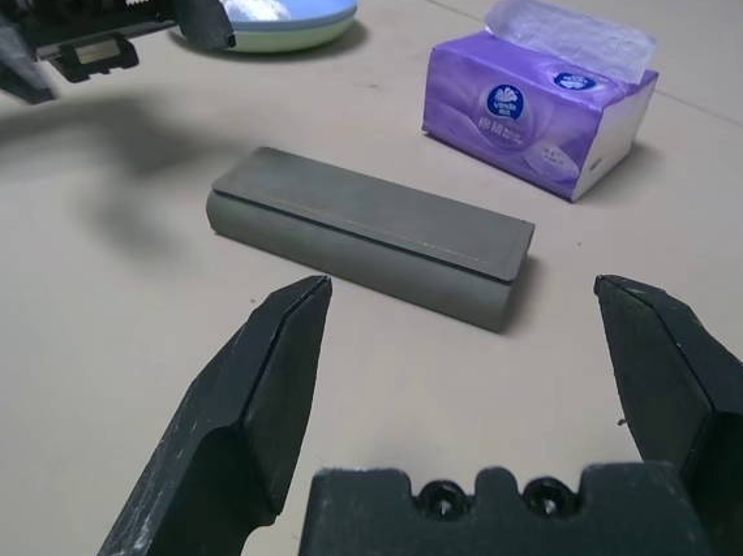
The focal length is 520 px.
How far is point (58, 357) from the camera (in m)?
0.194
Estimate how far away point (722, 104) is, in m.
0.469
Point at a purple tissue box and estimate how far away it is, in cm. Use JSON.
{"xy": [524, 111], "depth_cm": 30.4}
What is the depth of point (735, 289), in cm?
26.5
